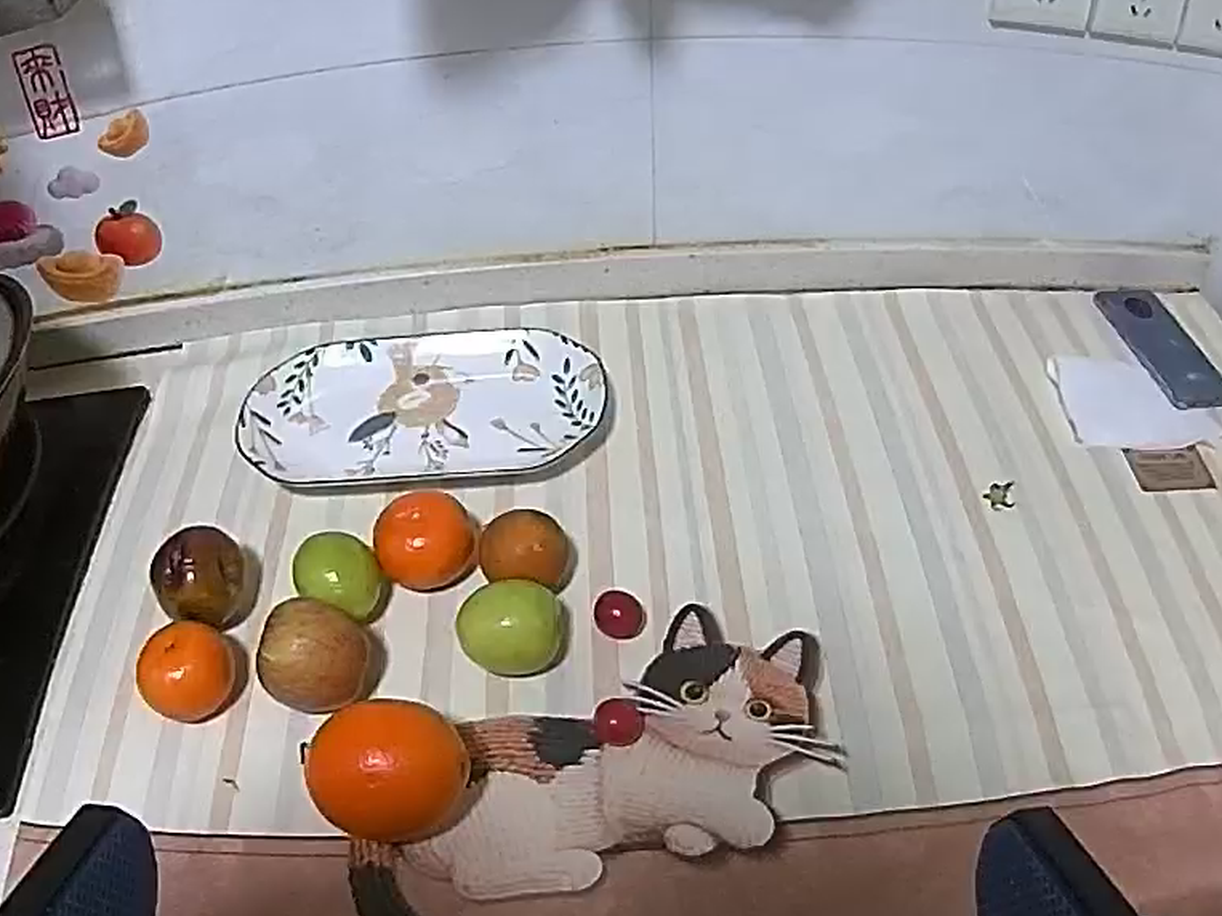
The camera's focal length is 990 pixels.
**In pixel coordinates with the origin at the top-left and y increasing downward, which has the larger y value: the large orange at [389, 772] or the phone at [1161, 346]?
Options: the large orange | the phone**
the large orange

**In a pixel editor, which arrow, right or left, would you hold to drag a marker placed on the phone at [1161, 346] over to the dark red fruit at [202, 572]?
Options: right | left**
left

**Which direction, right or left from the camera's perspective, does the phone at [1161, 346] travel if someone pushes it directly toward the reddish apple at [311, 654]?
Options: right | left**
left

**Which edge of the photo, right or left, is the reddish apple at [311, 654] nearer to?
Options: left | right**
left

**Would turning the camera right reduce the error in centring the dark red fruit at [202, 572]?
Options: yes | no**
no

**Would lifting the large orange at [389, 772] straight up in the picture leave it on the left side of the image?
Options: no | yes**
yes

